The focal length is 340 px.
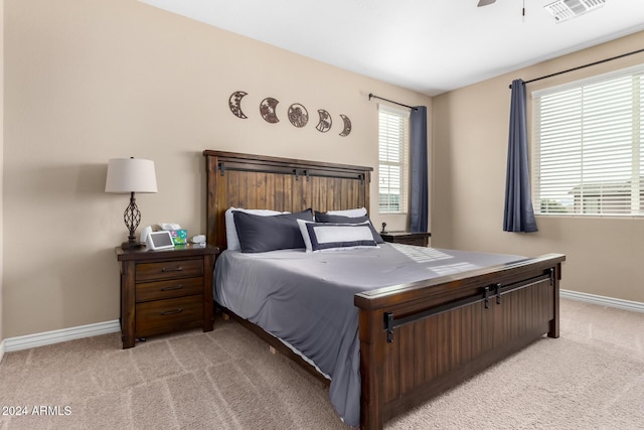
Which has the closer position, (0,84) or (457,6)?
(0,84)

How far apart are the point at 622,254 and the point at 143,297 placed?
437 centimetres

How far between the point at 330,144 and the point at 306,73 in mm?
839

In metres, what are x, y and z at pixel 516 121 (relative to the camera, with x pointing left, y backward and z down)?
(-2.27, -3.94, -1.09)

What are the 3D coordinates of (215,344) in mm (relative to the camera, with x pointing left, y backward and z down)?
(766, -2439, 937)

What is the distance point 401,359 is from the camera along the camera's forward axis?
1.52 m

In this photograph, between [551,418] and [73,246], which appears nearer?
[551,418]

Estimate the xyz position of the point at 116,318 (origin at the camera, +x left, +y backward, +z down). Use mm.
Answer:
(1669, -2740, 841)

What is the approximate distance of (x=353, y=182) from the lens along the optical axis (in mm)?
4117

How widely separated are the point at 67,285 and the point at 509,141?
15.2ft

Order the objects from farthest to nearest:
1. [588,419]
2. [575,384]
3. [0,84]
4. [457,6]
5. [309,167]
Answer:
[309,167] → [457,6] → [0,84] → [575,384] → [588,419]

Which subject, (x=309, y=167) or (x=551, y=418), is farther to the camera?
(x=309, y=167)

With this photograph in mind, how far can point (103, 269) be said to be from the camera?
2.68 meters

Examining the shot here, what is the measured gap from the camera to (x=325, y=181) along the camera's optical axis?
152 inches

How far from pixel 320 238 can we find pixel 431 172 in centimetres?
297

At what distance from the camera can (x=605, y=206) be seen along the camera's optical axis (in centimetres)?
344

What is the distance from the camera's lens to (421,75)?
4297mm

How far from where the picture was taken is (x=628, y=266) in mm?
3312

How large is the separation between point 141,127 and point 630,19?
173 inches

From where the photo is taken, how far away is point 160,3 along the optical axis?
9.32ft

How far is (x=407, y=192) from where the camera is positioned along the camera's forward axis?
15.9 ft

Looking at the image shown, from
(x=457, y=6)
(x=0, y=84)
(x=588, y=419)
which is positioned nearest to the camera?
(x=588, y=419)

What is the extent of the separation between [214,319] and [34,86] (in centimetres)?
223
